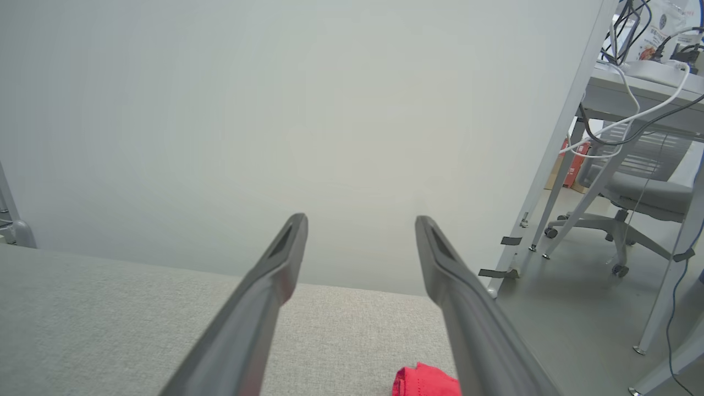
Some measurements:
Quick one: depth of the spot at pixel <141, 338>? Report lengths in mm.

roughly 279 millimetres

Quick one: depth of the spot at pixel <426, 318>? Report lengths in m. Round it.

roughly 0.38 metres

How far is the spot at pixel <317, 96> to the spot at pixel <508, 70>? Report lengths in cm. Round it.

roughly 35 centimetres

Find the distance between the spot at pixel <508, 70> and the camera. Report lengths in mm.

roughly 475 millimetres

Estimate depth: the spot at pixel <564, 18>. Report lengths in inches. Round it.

roughly 17 inches

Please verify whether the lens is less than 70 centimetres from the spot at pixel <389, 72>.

yep

